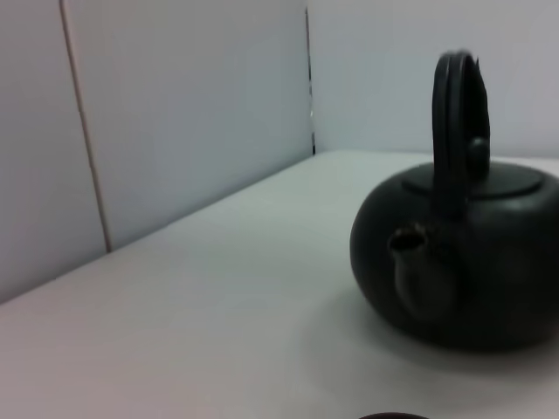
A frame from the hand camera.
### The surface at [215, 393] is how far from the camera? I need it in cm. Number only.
27.6

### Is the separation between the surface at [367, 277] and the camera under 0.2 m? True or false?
False

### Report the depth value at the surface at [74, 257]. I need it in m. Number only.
0.451

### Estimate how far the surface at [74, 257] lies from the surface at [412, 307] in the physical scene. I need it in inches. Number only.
12.1

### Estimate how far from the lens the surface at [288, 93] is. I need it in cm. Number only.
71.4

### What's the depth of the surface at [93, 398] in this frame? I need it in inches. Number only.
11.1

